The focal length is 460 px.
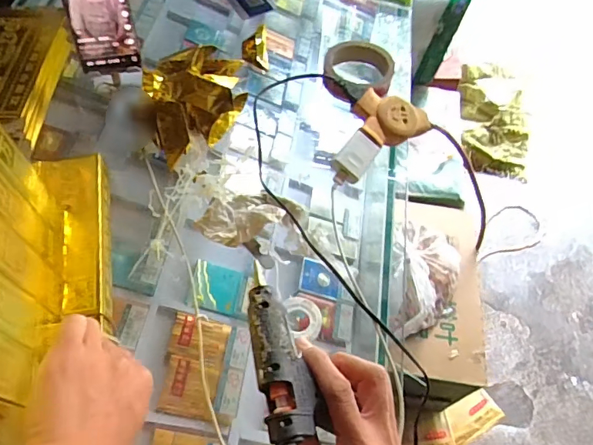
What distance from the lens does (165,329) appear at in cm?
59.3

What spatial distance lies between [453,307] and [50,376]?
60.4 centimetres

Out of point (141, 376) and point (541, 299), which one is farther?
point (541, 299)

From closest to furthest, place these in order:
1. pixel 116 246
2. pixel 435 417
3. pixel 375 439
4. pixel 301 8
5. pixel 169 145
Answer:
pixel 375 439 < pixel 169 145 < pixel 116 246 < pixel 435 417 < pixel 301 8

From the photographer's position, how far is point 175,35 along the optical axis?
0.80m

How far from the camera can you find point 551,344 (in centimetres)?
131.5

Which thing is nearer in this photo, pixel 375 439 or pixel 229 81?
pixel 375 439

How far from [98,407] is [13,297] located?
0.11m

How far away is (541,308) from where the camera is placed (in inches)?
53.60

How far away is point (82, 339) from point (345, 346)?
1.391 feet

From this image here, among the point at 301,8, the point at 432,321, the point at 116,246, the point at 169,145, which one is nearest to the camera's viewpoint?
the point at 169,145

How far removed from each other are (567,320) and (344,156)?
3.779 ft

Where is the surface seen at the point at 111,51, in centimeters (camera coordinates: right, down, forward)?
(-23.4, -21.6, 58.0)

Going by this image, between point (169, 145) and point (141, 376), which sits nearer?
point (141, 376)

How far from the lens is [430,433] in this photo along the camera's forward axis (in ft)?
2.71

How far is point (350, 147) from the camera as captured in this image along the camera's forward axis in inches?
21.88

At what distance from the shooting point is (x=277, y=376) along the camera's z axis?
285 millimetres

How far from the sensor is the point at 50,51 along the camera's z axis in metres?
0.62

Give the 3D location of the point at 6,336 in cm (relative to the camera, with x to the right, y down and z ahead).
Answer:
(-19.8, 7.8, 31.4)

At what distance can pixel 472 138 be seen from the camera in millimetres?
1570

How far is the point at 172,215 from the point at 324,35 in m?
0.66

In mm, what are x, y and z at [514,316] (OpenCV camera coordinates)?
(632, 272, 1334)

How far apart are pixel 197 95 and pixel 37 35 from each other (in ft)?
0.84
